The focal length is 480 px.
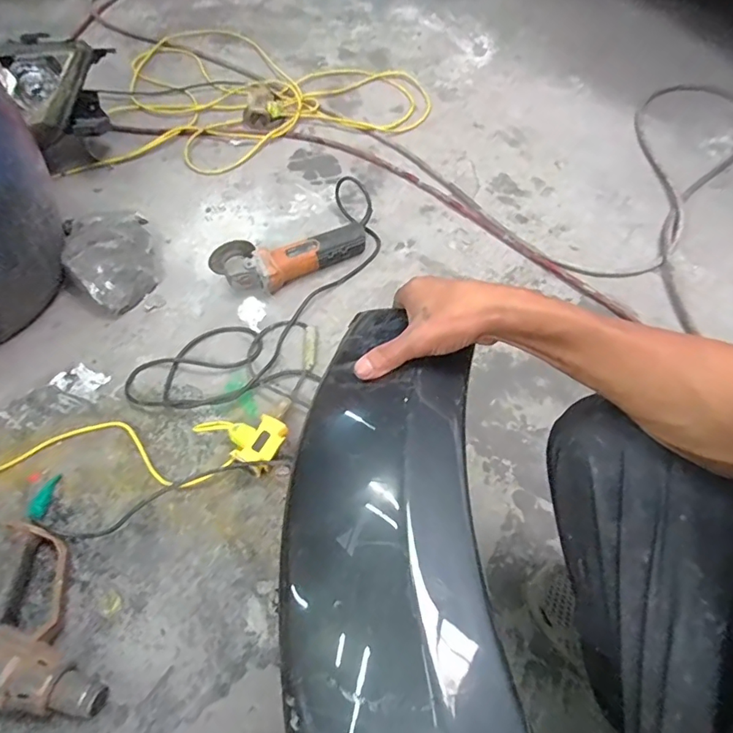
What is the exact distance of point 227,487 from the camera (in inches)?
29.07

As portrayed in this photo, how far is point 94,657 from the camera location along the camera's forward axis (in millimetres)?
635

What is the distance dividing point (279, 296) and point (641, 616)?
2.490 ft

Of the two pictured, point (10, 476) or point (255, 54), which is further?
point (255, 54)

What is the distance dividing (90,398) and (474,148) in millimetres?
984

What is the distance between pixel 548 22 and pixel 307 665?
65.71 inches

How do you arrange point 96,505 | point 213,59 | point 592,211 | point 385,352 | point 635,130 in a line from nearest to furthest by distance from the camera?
point 385,352, point 96,505, point 592,211, point 635,130, point 213,59

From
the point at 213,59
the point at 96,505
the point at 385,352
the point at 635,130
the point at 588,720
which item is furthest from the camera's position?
the point at 213,59

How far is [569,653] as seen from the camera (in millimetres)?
595

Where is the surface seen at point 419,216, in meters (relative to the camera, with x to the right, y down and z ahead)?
(0.114, -0.324, 1.044)

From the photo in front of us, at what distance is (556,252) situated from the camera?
978 millimetres

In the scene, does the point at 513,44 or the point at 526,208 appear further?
the point at 513,44

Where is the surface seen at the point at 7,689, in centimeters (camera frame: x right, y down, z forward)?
(-41.4, 37.2, 55.8)

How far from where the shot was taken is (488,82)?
50.46 inches

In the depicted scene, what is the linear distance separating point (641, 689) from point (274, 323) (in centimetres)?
72.3

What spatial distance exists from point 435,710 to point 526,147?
3.896ft

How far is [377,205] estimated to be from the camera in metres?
1.060

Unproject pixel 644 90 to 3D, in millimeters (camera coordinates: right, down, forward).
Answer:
(704, -700, 1227)

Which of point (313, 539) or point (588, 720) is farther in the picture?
point (588, 720)

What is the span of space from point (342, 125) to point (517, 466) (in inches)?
35.92

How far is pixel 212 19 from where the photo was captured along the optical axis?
146.1cm

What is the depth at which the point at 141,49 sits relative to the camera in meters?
1.351

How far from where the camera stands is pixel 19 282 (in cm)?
78.6
